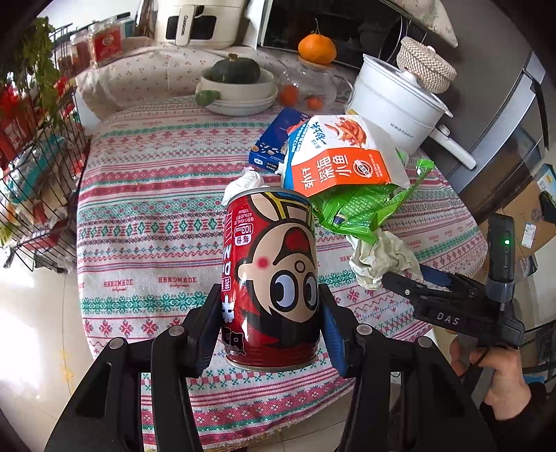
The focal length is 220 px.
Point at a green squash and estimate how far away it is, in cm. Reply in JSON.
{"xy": [234, 71], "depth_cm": 32.0}
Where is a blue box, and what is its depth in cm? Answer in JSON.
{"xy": [274, 142], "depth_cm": 31.8}
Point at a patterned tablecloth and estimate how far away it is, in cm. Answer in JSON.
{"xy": [146, 216], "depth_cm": 23.4}
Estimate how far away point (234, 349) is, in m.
0.081
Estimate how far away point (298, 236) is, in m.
0.094
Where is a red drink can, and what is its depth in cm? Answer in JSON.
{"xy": [274, 271], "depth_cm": 8.6}
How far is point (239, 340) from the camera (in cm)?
8.1
